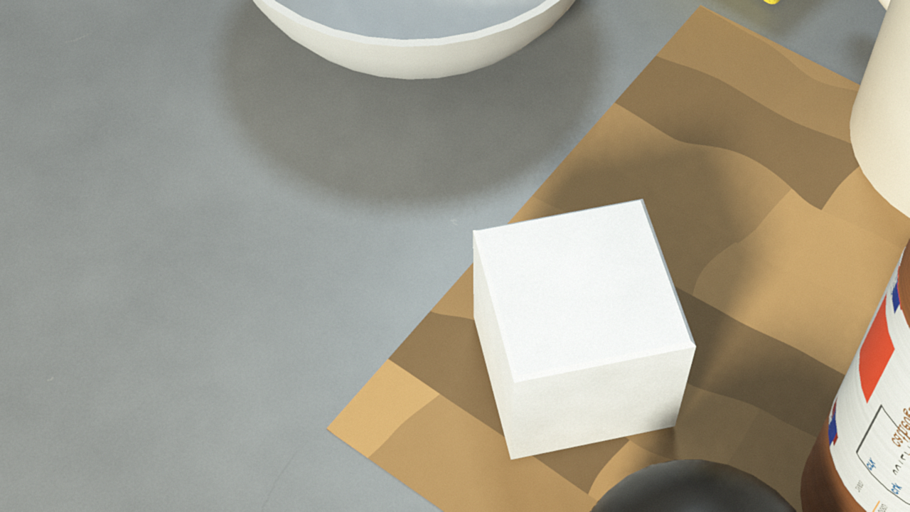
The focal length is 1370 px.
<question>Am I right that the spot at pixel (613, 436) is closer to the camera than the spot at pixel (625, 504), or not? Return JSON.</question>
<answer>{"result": false}</answer>
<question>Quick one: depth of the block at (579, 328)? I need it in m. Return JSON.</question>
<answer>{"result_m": 0.382}</answer>
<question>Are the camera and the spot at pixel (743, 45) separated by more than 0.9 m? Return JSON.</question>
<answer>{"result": false}</answer>
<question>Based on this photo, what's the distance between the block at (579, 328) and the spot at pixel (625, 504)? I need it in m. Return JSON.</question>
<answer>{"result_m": 0.056}</answer>
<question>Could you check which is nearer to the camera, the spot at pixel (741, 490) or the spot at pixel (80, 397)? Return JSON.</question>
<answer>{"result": "spot at pixel (741, 490)"}</answer>
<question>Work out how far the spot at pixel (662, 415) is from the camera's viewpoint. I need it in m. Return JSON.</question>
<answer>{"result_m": 0.413}</answer>
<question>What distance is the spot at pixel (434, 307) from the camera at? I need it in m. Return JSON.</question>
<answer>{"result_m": 0.447}</answer>
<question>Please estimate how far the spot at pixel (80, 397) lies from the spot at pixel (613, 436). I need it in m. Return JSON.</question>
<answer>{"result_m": 0.167}</answer>
